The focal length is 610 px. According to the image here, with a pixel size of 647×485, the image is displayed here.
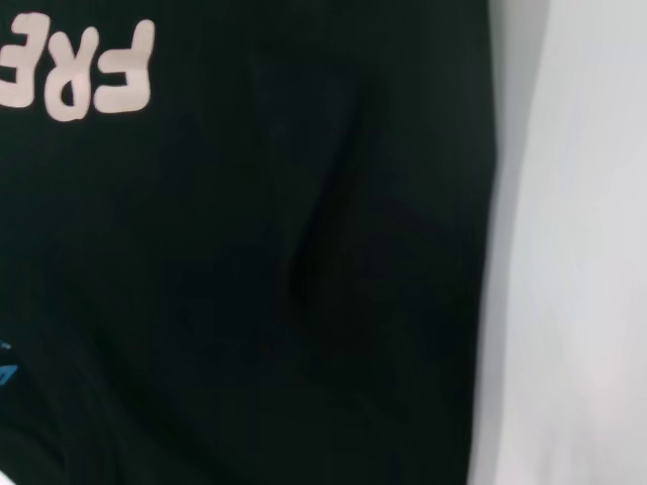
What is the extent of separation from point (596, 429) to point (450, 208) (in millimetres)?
93

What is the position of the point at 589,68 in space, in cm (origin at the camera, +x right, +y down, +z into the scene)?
(9.4, -6.4, 22.5)

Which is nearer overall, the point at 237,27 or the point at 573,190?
the point at 573,190

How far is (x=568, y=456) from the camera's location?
0.692 ft

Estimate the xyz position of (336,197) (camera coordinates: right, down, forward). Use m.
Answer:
(0.003, -0.020, 0.258)

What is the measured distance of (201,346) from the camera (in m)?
0.276

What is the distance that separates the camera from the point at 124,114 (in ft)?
1.022

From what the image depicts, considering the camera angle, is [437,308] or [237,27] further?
[237,27]

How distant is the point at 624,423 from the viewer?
0.206 m

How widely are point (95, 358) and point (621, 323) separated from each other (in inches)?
9.10

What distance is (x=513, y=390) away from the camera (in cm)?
22.1

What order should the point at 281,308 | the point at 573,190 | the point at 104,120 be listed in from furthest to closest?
the point at 104,120 > the point at 281,308 > the point at 573,190

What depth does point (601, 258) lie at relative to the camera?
21.5 centimetres

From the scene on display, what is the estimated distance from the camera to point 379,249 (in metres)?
0.248

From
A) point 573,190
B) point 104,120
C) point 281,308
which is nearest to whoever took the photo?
point 573,190

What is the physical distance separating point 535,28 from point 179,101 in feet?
0.538

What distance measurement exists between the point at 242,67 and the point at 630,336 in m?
0.197

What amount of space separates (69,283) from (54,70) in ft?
0.387

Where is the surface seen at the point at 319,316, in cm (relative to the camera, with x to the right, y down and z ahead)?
(-0.4, 3.0, 25.5)

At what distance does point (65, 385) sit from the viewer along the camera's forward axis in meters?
0.303

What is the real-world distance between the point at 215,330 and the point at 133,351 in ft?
0.150

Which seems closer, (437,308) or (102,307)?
(437,308)

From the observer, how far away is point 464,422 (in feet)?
0.743
